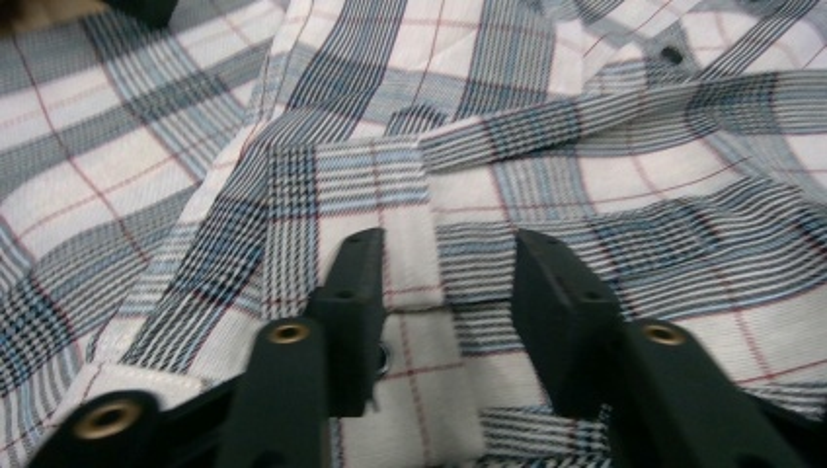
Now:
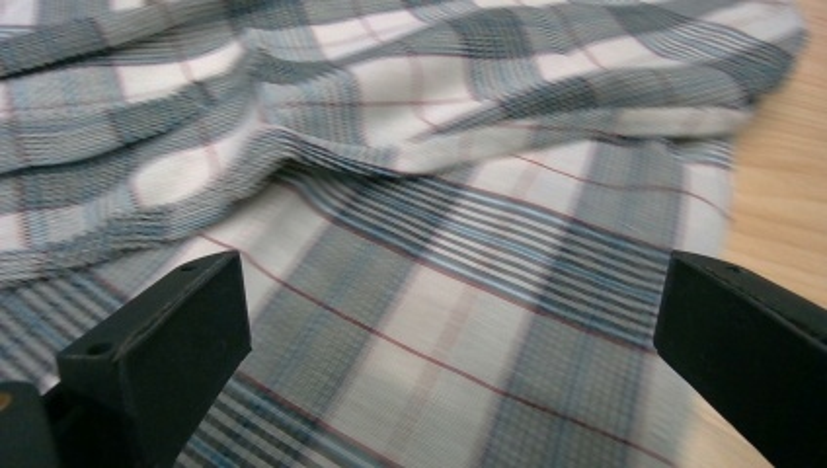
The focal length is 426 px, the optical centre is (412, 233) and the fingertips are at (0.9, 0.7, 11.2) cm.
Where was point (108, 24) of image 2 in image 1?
[588, 109]
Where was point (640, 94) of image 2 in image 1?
out of view
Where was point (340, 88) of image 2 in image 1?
out of view
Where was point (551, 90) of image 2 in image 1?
out of view
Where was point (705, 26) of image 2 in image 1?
out of view
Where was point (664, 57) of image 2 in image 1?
out of view
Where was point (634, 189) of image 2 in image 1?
out of view
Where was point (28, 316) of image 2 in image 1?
out of view
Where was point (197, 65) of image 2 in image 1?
[653, 165]
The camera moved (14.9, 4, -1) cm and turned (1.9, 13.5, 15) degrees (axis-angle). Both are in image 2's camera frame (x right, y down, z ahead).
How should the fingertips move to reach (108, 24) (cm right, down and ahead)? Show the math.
In image 1: (588, 109)
Lens distortion: small
Corrected for the turn = (588, 109) rotated by (-1.9, -13.5, -15) degrees = (446, 105)
Shift in x = 446 - 108 = 338 px
Pixels from centre = 446 - 412 = 34 px
Depth = (focal length * move right - pixels from centre * move ahead) / shift = (426 * 14.9 - 34 * (-1)) / 338 = (6347.4 - (-34)) / 338 = 6381.4 / 338 = 18.9 cm
Right of the camera: about -13.7 cm
Down from the camera: about -9.4 cm
From the fingertips = (right, down, depth) - fingertips = (-13.7, -9.4, 18.9) - (0.9, 0.7, 11.2) = (-14.6, -10.1, 7.7) cm
Would closing now pinch that exact spot? no
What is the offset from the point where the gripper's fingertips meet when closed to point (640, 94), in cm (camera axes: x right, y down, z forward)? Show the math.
In image 1: out of view, so can't triangulate
Estimated depth: about 17.1 cm
Right of the camera: about 9.3 cm
Down from the camera: about -5.7 cm
From the fingertips = (right, down, depth) - fingertips = (9.3, -5.7, 17.1) - (0.9, 0.7, 11.2) = (8.4, -6.4, 5.9) cm
Would closing now pinch that exact spot? no
